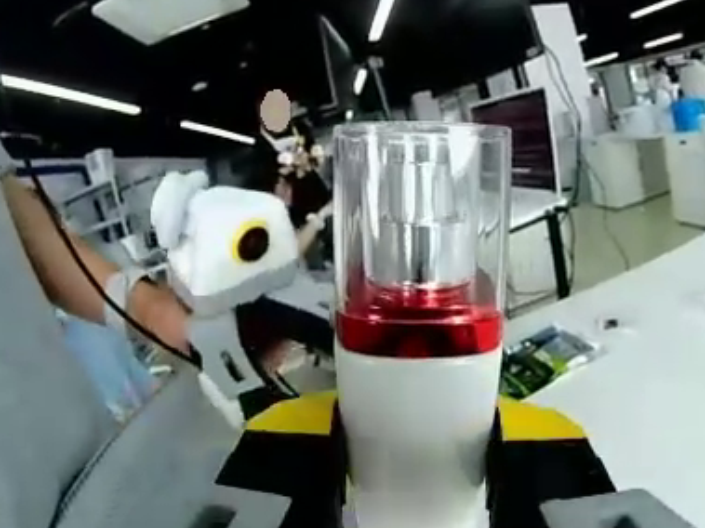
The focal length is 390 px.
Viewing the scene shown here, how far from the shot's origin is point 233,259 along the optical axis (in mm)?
214

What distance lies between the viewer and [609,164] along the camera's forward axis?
9.923 ft

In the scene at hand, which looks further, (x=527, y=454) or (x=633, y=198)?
(x=633, y=198)

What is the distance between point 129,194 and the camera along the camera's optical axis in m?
4.73

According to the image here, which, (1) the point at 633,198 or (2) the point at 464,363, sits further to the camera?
(1) the point at 633,198

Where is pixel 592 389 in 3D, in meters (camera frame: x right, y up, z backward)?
(0.266, -0.153, -0.374)

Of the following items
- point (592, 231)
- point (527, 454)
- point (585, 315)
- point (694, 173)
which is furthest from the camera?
point (592, 231)

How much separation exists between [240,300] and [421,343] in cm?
17.0

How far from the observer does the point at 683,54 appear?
3554mm

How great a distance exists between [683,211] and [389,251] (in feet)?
11.03

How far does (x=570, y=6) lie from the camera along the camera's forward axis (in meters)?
3.92

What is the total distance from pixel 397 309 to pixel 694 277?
2.216ft

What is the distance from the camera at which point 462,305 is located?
8.0 centimetres

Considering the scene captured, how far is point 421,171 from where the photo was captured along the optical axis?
0.246 feet

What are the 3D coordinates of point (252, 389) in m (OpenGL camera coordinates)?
(-0.054, -0.067, -0.198)

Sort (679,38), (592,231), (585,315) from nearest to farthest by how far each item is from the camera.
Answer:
1. (585,315)
2. (592,231)
3. (679,38)

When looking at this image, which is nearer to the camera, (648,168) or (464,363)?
(464,363)

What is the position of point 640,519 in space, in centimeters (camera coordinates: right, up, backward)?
(4.8, -4.9, -4.5)

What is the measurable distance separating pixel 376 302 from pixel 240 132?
5.43m

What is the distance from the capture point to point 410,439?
3.31 inches

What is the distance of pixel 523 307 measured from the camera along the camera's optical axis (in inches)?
82.79

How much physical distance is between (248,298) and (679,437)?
38.9 centimetres

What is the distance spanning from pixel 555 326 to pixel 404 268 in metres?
0.55
